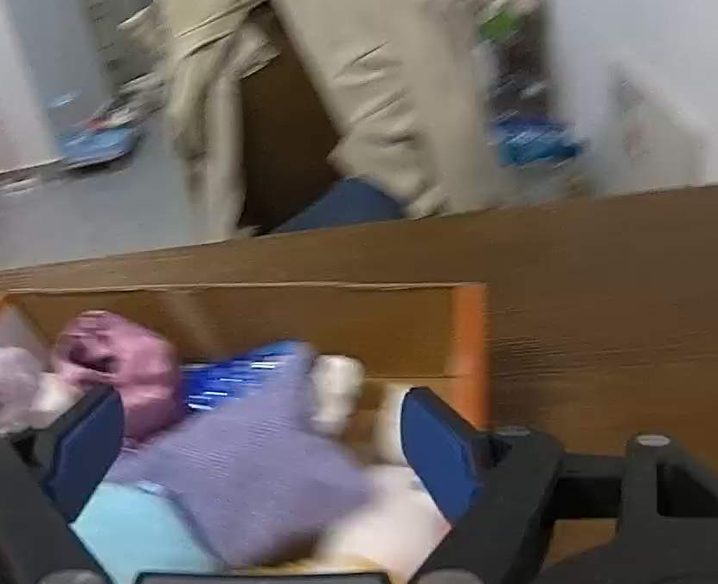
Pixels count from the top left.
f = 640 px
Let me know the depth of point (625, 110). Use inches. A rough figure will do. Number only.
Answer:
49
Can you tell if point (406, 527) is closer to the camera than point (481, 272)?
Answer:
yes
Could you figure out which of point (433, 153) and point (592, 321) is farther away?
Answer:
point (433, 153)
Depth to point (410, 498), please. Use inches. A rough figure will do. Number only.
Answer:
11
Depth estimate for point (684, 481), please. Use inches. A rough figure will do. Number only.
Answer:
3
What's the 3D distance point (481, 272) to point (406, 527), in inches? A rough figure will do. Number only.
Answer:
10
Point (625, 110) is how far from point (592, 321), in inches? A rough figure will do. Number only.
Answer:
40
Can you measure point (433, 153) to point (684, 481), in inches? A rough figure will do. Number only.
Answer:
36
